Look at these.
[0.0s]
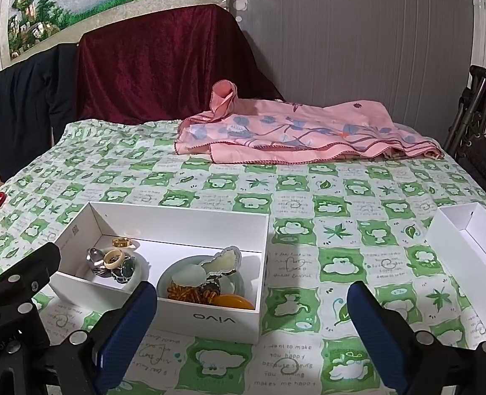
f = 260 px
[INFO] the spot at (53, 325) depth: 6.1 in.
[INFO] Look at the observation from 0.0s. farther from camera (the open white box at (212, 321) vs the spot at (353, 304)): The open white box at (212, 321).
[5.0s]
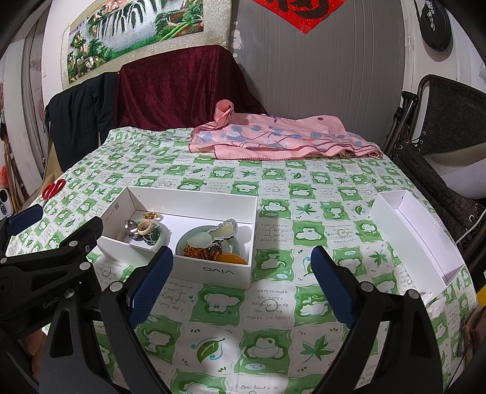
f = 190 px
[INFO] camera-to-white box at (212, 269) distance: 5.9 in.
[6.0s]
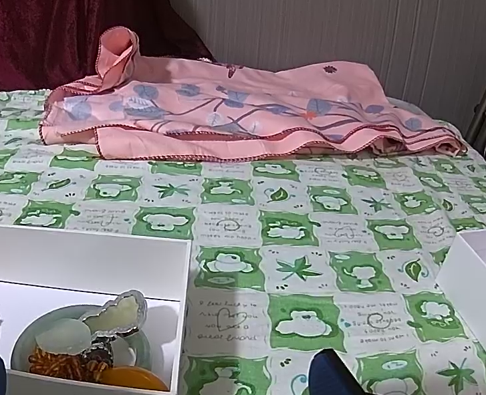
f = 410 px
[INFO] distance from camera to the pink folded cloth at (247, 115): 17.8 in.
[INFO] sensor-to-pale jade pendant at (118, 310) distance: 7.6 in.
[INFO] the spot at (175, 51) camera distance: 27.8 in.
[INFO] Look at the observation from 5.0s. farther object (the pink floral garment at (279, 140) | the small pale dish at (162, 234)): The pink floral garment.
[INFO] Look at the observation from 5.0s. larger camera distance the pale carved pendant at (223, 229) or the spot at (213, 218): The spot at (213, 218).
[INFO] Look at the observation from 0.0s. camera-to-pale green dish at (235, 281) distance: 7.6 in.
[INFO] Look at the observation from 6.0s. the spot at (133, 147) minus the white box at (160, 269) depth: 6.2 in.
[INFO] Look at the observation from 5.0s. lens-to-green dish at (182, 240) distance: 8.1 in.
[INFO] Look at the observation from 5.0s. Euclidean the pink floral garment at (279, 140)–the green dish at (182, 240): 13.1 in.
